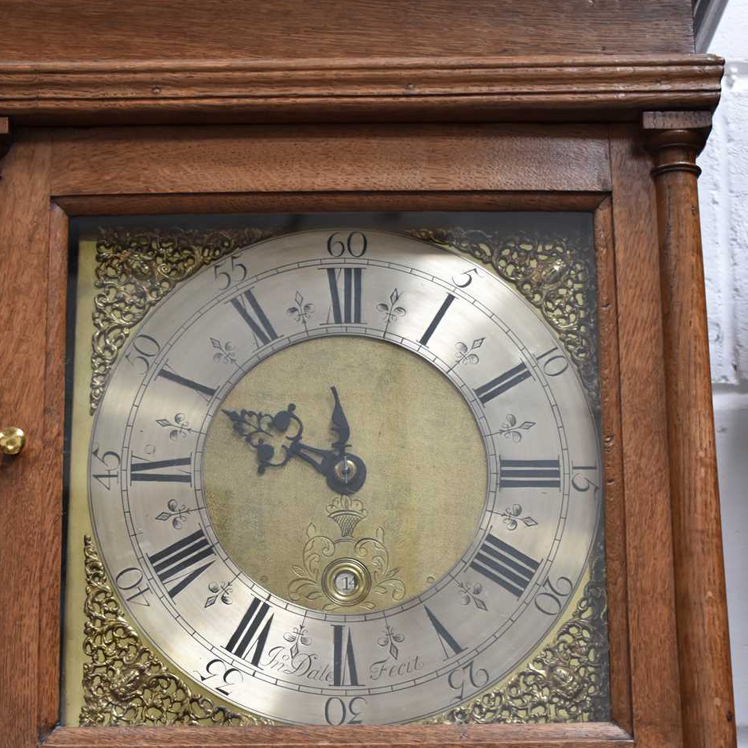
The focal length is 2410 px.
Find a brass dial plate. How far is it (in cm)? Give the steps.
Location: (397, 630)
Edges: (92, 463), (597, 498)
Span in the image = sqrt((597 - 92)^2 + (498 - 463)^2) = 506 px
Real span ≈ 27.9 cm
Depth = focal length * real span / span in the image = 2410 * 27.9 / 506 = 132.9 cm
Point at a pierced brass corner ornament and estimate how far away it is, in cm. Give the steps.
Location: (133, 668)
Edges: (86, 535), (179, 723)
Span in the image = sqrt((179 - 86)^2 + (723 - 535)^2) = 210 px
Real span ≈ 11.4 cm
Depth = focal length * real span / span in the image = 2410 * 11.4 / 210 = 130.8 cm
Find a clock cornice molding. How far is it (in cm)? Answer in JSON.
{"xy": [326, 91], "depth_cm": 133.8}
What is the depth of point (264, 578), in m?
1.32
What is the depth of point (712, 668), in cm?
127.4
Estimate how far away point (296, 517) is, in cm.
132.6
